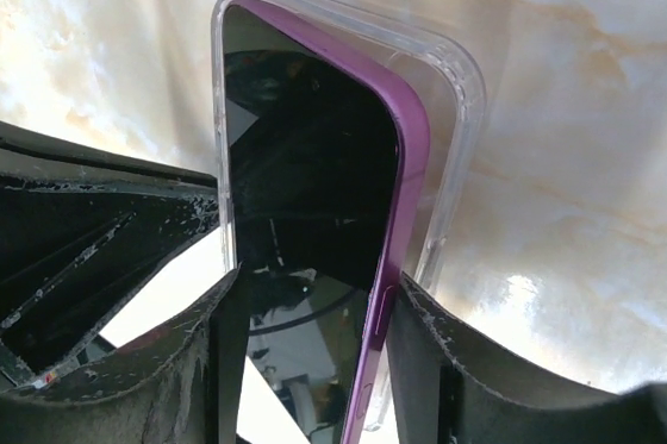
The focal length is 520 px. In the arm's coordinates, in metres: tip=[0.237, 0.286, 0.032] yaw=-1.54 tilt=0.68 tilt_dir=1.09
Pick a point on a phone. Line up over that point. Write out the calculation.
Phone: at (325, 127)
Going straight down, the gripper lands at: (317, 278)
Error right in the picture ≈ 0.000 m
Error up in the picture ≈ 0.046 m
Picture right, in the arm's axes = (cos(yaw), sin(yaw)) = (cos(-1.54), sin(-1.54)) = (0.031, -1.000)
Picture up, in the arm's axes = (-sin(yaw), cos(yaw)) = (1.000, 0.031)
Move = error right × picture right + error up × picture up = 0.000 × (0.031, -1.000) + 0.046 × (1.000, 0.031) = (0.046, 0.001) m
Goal = tip + move = (0.237, 0.286) + (0.046, 0.001) = (0.283, 0.287) m
Distance to move = √(0.046² + 0.001²) = 0.046 m
Lined up before the move (within 0.02 m)? 0.046 ≥ 0.02, so no
